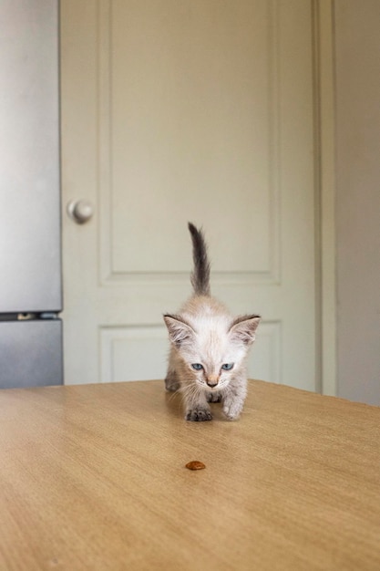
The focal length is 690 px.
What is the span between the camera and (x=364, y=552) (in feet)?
1.33

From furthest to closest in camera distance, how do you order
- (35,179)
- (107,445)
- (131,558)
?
1. (35,179)
2. (107,445)
3. (131,558)

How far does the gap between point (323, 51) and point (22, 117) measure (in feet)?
4.59

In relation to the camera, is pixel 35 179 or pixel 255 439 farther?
pixel 35 179

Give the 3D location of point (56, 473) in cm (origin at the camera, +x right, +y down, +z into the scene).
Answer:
(-12, 16, 60)

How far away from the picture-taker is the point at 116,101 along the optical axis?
6.77 ft

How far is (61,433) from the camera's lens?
78 cm

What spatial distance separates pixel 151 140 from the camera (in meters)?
2.11

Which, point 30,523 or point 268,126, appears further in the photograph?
point 268,126

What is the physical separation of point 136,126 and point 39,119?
33.1 inches

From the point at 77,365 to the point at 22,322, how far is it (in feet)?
2.50

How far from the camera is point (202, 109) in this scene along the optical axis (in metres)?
2.18

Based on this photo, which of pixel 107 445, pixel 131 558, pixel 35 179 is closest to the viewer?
pixel 131 558

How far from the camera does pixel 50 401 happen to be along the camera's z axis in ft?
3.32

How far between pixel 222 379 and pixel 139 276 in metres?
1.17

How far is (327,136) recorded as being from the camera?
7.66 ft

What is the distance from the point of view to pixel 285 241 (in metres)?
2.32

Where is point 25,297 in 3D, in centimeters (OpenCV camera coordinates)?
(-31, 2, 128)

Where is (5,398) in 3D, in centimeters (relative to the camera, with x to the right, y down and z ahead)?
(-29, 17, 107)

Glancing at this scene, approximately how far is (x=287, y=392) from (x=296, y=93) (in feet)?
4.98

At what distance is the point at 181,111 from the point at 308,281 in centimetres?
71

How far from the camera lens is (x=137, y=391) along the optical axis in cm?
113

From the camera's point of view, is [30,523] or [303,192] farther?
[303,192]
